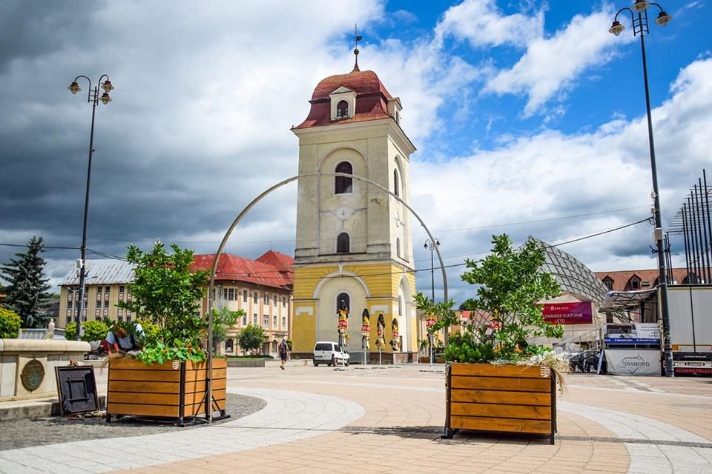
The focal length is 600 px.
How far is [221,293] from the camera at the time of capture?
76.2 metres

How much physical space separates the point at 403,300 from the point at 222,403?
42.6 meters

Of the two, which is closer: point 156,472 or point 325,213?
point 156,472

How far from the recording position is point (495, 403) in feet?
28.5

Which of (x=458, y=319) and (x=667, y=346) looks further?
(x=667, y=346)

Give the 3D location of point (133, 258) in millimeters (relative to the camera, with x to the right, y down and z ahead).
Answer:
(-4119, 392, 11211)

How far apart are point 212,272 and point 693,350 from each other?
23.8m

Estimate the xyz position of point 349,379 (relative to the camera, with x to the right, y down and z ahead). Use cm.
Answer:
(-25, 555, 2350)

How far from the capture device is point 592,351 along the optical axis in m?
31.5

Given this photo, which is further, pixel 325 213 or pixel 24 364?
pixel 325 213

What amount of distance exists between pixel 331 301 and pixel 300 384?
3094 centimetres

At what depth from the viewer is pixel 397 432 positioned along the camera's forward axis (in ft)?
30.6

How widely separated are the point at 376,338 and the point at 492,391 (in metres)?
40.3

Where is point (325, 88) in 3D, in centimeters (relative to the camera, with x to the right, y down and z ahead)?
(-282, -1361, 5531)

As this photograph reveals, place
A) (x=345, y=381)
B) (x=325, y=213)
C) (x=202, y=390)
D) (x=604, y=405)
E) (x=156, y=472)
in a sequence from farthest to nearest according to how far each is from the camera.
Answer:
(x=325, y=213) > (x=345, y=381) > (x=604, y=405) > (x=202, y=390) > (x=156, y=472)

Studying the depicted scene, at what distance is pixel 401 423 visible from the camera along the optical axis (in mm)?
10430

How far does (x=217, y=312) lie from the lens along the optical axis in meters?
11.8

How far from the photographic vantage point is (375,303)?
4925 centimetres

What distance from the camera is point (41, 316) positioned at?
61.3 meters

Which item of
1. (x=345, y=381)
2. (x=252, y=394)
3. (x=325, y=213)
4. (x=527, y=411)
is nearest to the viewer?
(x=527, y=411)

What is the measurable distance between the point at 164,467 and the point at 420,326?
55.1 meters

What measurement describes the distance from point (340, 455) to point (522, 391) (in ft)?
9.34

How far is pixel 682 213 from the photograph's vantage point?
36969 millimetres
